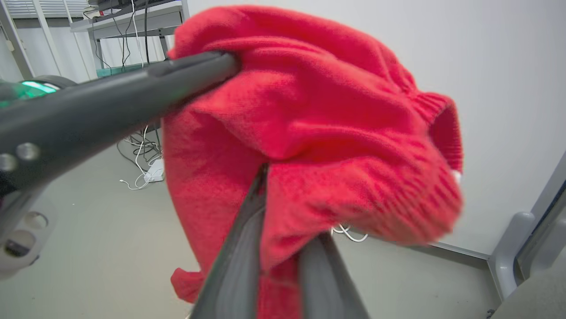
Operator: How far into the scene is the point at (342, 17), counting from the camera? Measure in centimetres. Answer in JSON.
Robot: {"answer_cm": 49.1}
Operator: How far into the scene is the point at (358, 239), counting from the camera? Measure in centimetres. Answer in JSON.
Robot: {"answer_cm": 75.2}
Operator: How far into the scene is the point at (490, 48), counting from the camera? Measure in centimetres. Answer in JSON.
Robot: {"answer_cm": 39.6}
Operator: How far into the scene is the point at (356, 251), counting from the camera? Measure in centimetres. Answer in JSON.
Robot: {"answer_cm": 70.8}
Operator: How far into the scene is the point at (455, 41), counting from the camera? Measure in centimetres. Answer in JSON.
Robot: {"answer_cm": 41.7}
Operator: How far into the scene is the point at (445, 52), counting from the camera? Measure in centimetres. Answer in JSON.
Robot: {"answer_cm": 43.3}
